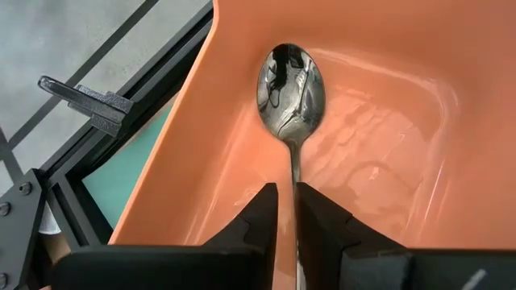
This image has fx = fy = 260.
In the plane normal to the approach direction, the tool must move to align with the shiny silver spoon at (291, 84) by 0.7 cm right and 3.9 cm up.
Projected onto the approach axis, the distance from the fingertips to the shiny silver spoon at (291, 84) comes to 4.8 cm.
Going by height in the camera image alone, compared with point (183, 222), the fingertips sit higher.
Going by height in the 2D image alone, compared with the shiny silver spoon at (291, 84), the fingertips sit lower.
